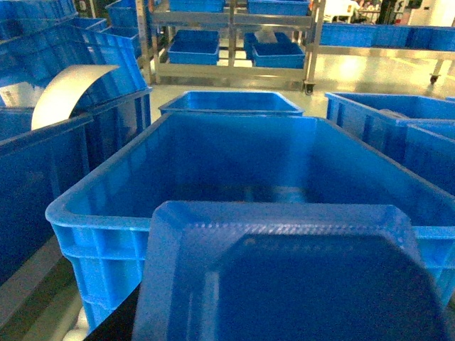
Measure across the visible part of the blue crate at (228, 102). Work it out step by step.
True size: about 31.5 cm
Opposite edges: (168, 102), (293, 103)
Apparent size = sqrt((293 - 168)^2 + (103 - 102)^2) = 125 px
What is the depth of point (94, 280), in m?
0.21
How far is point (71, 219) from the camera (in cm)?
18.5
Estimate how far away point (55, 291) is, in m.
0.33
